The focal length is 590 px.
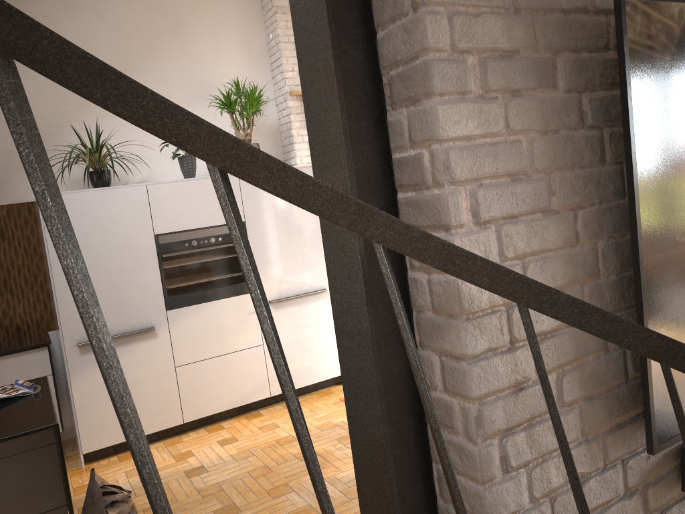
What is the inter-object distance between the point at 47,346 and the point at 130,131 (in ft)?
6.42

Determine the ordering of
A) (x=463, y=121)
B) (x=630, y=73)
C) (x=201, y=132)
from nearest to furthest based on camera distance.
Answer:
1. (x=201, y=132)
2. (x=463, y=121)
3. (x=630, y=73)

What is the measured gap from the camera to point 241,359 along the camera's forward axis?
4890 mm

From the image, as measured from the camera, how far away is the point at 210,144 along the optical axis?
0.70 m

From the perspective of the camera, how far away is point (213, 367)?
4.77m

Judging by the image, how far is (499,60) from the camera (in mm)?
1008

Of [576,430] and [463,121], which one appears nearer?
[463,121]

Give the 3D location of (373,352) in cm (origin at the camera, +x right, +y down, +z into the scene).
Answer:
(5, 20, 100)

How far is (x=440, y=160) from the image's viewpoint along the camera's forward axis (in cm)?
95

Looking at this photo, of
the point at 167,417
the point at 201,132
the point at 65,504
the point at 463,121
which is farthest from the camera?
the point at 167,417

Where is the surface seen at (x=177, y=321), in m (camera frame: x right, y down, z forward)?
(-1.29, 0.70, 4.64)

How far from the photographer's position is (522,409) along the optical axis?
3.37 ft

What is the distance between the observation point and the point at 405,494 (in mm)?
1099

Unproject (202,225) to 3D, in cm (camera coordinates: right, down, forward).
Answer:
(-112, -5, 474)

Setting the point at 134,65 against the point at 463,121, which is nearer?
the point at 463,121

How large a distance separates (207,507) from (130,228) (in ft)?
6.84

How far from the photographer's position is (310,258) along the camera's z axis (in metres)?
5.21

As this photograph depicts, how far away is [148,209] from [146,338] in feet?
3.22

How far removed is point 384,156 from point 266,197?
13.1 feet

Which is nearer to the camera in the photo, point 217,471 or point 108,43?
point 217,471

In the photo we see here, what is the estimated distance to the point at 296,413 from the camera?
2.48 ft

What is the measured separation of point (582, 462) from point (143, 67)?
201 inches

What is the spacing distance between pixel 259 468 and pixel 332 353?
1543 mm
